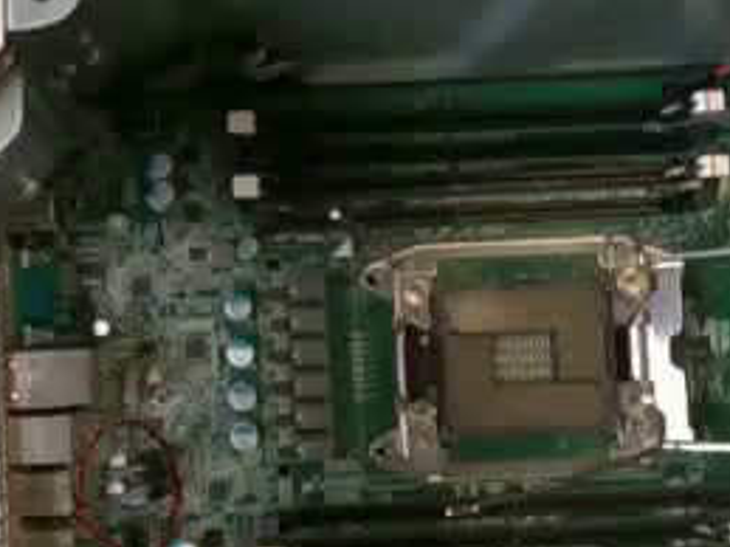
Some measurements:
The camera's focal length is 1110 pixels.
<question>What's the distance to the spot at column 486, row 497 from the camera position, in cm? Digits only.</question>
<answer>36.2</answer>
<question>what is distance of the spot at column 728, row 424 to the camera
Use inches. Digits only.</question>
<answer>14.8</answer>
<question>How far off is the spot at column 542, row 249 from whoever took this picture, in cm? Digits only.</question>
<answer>37.3</answer>
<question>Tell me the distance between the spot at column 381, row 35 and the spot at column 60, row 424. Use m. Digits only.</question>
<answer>0.146</answer>
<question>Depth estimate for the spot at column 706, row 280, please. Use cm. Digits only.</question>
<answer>37.9</answer>
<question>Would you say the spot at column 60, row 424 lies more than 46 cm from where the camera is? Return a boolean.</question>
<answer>False</answer>
